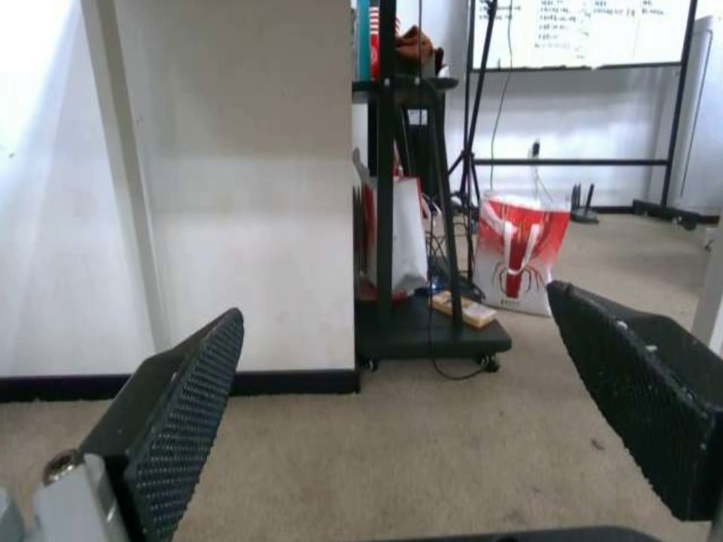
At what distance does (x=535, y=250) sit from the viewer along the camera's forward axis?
1.218 m

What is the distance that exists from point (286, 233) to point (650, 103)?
313.2 cm

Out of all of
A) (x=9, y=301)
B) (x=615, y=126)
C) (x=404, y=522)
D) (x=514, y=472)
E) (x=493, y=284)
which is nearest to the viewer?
(x=404, y=522)

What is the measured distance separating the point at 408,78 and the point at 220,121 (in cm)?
42.8

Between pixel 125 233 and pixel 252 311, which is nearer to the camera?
pixel 125 233

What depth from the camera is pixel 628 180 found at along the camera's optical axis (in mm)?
2834

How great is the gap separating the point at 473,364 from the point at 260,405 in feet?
1.850

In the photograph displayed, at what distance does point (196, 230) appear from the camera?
2.607 ft

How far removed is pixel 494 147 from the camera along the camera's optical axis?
9.080 feet

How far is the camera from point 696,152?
246.3cm

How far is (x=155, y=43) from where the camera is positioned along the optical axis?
71.2 centimetres

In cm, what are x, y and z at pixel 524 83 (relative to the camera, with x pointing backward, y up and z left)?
(-267.1, 102.3, -118.6)

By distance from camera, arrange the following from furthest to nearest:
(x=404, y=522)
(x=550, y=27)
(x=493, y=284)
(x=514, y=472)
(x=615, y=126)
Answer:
(x=615, y=126) > (x=550, y=27) > (x=493, y=284) > (x=514, y=472) > (x=404, y=522)

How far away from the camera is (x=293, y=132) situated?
29.99 inches

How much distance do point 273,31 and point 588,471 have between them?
2.875ft

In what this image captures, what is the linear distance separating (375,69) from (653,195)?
2.874 m

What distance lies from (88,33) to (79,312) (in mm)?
464

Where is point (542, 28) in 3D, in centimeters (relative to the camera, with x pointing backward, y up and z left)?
(-232.0, 115.4, -114.8)

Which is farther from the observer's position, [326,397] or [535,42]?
[535,42]

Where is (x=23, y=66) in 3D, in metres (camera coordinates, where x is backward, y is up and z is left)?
(-0.712, 0.301, 0.661)

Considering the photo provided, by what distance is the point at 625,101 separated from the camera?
2.715m

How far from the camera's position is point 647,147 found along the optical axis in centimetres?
279.9

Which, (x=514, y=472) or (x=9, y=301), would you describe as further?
(x=9, y=301)
